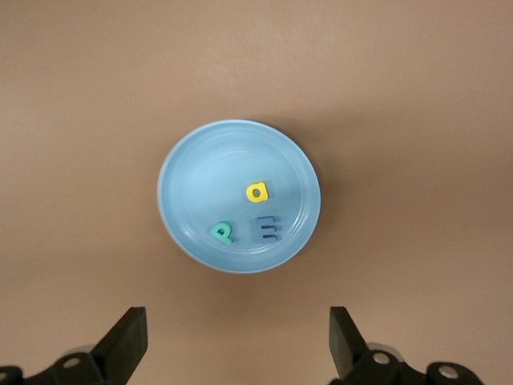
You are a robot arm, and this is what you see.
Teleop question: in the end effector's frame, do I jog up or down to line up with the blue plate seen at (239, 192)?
up
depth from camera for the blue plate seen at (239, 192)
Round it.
40 centimetres
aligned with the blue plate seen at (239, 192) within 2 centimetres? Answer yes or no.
no
